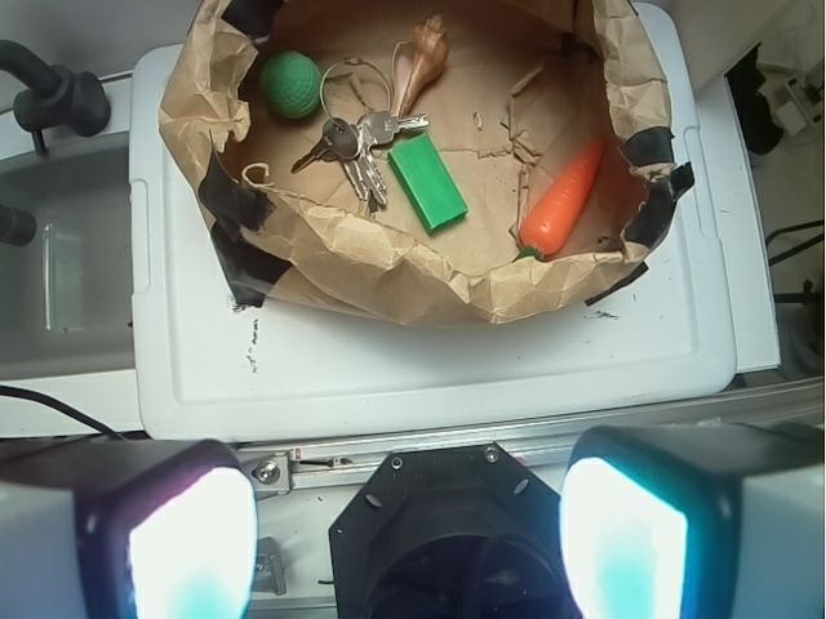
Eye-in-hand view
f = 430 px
**How broad is the carrot?**
0.9 inches

**From where this photo was taken, how far away is the carrot?**
10.7 inches

